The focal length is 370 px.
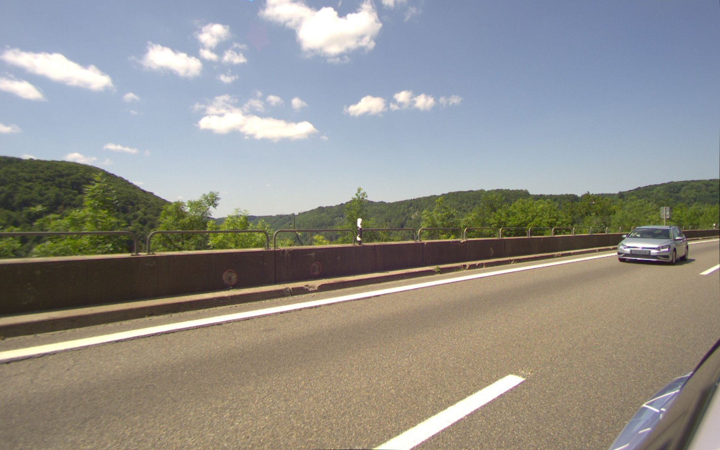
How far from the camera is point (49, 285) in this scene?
18.0 ft

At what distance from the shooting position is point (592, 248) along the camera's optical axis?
61.7 ft

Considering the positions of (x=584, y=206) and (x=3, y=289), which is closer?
(x=3, y=289)

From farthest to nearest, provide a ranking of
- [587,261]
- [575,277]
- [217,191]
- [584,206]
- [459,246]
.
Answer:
1. [584,206]
2. [217,191]
3. [587,261]
4. [459,246]
5. [575,277]

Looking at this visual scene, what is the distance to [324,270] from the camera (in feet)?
28.9

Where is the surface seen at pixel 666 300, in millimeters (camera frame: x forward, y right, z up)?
(7089, 5938, -1467)

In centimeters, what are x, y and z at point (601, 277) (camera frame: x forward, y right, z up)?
(1013, 671, -149)

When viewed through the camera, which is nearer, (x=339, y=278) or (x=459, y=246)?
(x=339, y=278)

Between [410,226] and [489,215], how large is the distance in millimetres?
21889

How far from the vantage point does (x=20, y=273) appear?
5.30 metres

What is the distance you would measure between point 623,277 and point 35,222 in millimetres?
19604

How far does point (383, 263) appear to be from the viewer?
33.2 ft

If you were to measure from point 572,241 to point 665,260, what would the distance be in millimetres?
4072

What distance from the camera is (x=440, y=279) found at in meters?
9.46

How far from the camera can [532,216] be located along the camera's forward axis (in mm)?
27574

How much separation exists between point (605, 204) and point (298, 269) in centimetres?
5135

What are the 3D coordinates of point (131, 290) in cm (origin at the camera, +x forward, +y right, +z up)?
(618, -371, -112)

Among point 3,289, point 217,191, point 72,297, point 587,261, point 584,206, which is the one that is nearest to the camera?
point 3,289

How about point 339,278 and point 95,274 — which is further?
point 339,278

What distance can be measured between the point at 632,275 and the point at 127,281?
1256cm

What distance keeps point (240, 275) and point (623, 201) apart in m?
54.2

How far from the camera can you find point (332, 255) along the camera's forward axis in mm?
8958

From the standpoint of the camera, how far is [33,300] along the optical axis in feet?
17.6
